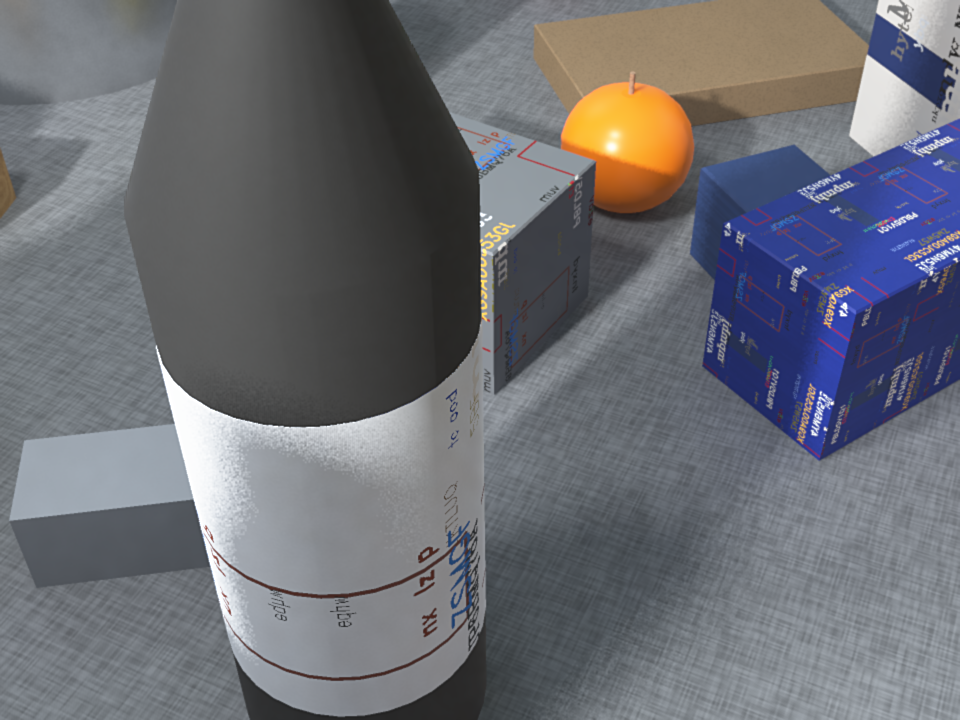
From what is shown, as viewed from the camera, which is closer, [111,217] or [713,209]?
[713,209]

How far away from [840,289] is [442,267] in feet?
0.698

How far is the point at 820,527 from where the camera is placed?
1.406ft

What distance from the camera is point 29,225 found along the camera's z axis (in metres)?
0.574

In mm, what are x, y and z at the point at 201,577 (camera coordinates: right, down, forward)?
(-96, 75, 415)

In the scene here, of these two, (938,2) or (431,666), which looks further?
(938,2)

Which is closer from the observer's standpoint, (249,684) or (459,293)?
(459,293)

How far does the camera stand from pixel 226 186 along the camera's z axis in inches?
8.93

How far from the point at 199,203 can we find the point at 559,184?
256 millimetres

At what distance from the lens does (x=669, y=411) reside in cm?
47.4

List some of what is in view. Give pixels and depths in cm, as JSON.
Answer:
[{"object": "box", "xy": [710, 56], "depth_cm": 64.7}]

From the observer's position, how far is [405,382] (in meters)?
0.256

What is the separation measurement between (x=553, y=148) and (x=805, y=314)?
12.6 centimetres

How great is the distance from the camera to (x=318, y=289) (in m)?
0.232

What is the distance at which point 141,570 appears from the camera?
41.4 cm

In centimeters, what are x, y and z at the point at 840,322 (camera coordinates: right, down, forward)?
(12.3, -1.3, 41.3)

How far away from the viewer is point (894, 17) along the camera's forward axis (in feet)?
1.865

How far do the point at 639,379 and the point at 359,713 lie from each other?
20.7cm
